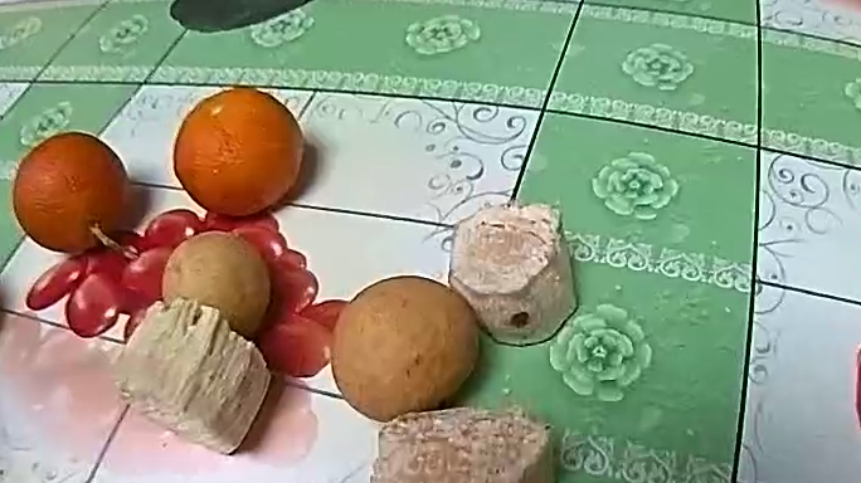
- Does the brown round fruit at pixel [407, 338] have a width below 4.6 centimetres? True or false?
- true
- If the robot picked up the brown round fruit at pixel [407, 338] and carried it over to the orange at pixel [239, 146], would it move up or down in the image?
- up
- In terms of the image's left and right, which way does the orange at pixel [239, 146] go to reach the brown round fruit at pixel [407, 338]?
- right
